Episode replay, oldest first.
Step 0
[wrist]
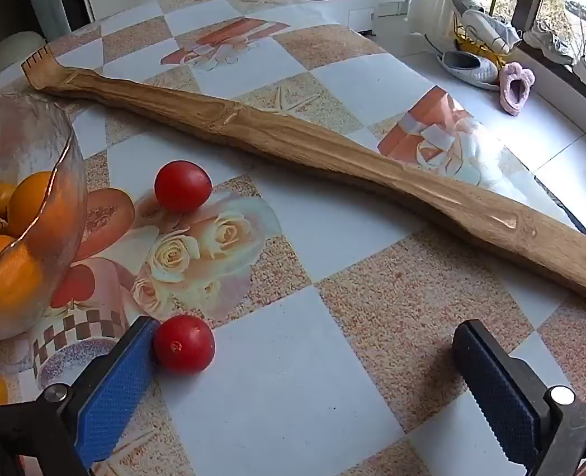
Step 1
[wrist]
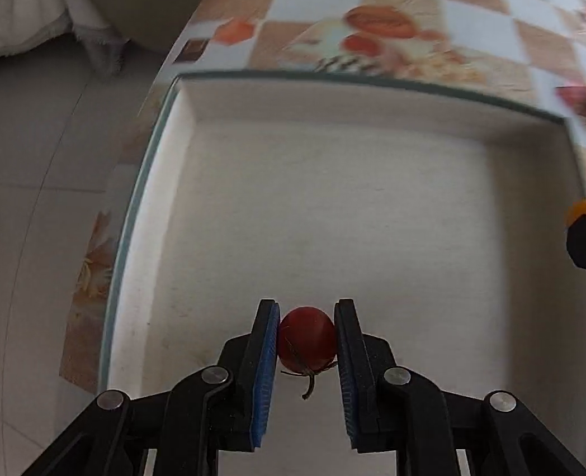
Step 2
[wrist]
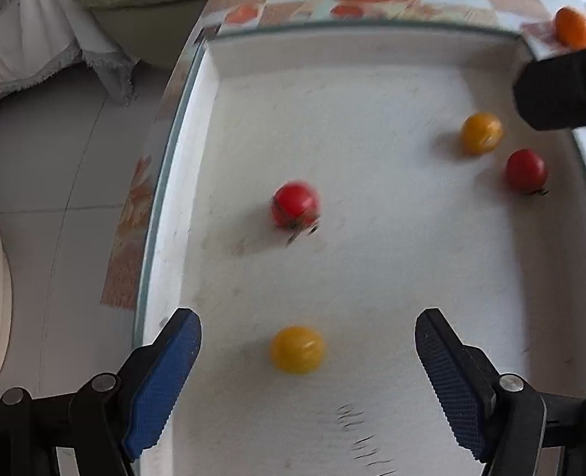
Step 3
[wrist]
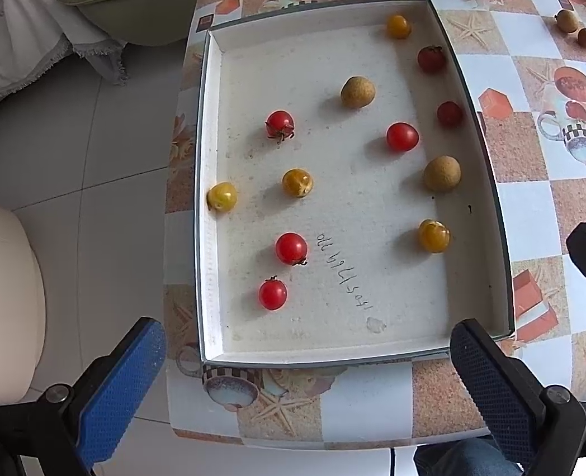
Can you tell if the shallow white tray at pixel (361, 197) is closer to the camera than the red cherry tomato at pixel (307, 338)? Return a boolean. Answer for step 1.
False
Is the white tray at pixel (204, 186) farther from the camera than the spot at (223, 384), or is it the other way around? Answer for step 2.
Farther: the white tray at pixel (204, 186)
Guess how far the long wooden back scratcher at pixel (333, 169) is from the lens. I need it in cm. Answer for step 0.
That's 14.2 centimetres.
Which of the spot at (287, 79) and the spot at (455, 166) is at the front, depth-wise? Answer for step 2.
The spot at (455, 166) sits closer.
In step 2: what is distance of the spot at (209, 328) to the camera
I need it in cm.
The spot at (209, 328) sits about 16.0 centimetres away.
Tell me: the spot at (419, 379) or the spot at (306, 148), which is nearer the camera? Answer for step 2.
Going with the spot at (419, 379).
